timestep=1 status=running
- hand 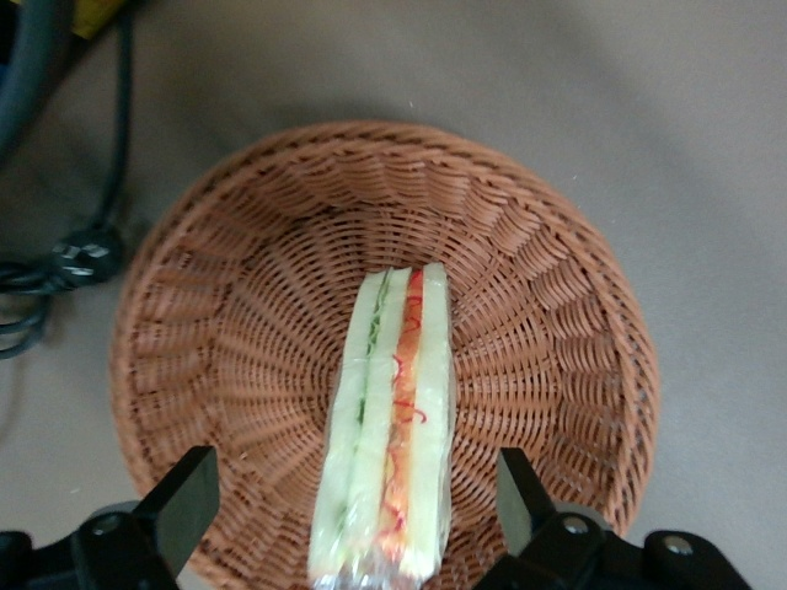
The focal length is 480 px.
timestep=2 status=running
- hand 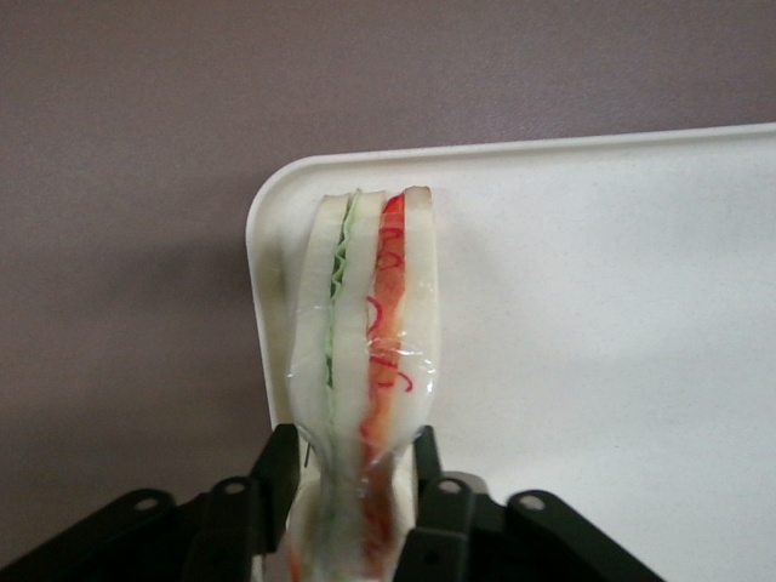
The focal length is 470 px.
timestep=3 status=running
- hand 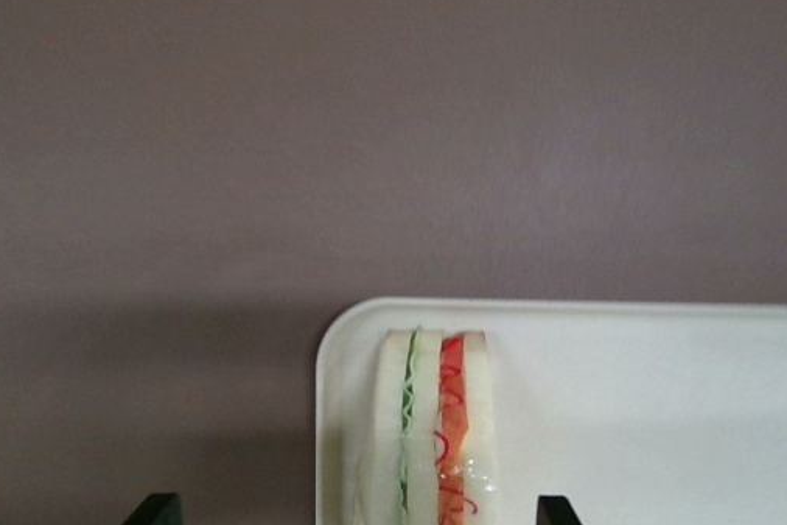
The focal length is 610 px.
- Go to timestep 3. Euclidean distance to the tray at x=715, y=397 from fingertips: 214 mm
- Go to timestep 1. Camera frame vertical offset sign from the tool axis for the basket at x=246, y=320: up
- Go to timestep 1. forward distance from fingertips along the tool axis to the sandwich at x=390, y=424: 39 mm
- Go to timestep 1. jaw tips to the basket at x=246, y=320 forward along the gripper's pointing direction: 138 mm
